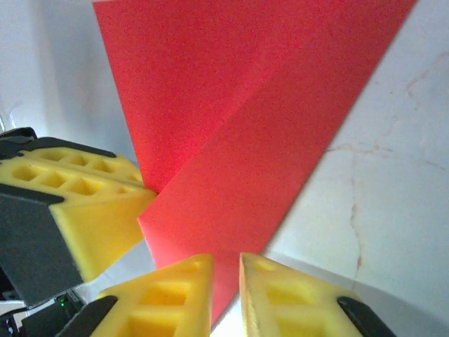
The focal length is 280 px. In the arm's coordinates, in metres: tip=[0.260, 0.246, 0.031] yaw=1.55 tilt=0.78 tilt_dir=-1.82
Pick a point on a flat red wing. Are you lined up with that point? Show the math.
Flat red wing: at (238, 140)
Where the gripper would land, going straight down: (257, 247)
Gap right in the picture ≈ -0.006 m
Gap up in the picture ≈ 0.042 m
Picture right, in the arm's axes = (cos(yaw), sin(yaw)) = (cos(1.55), sin(1.55)) = (0.021, 1.000)
Picture up, in the arm's axes = (-sin(yaw), cos(yaw)) = (-1.000, 0.021)
Move = gap right × picture right + gap up × picture up = -0.006 × (0.021, 1.000) + 0.042 × (-1.000, 0.021) = (-0.042, -0.005) m
New position = tip + move = (0.260, 0.246) + (-0.042, -0.005) = (0.218, 0.241) m
Distance to move = √((-0.042)² + (-0.005)²) = 0.042 m
Lined up (within 0.02 m)? 0.042 ≥ 0.02, so no
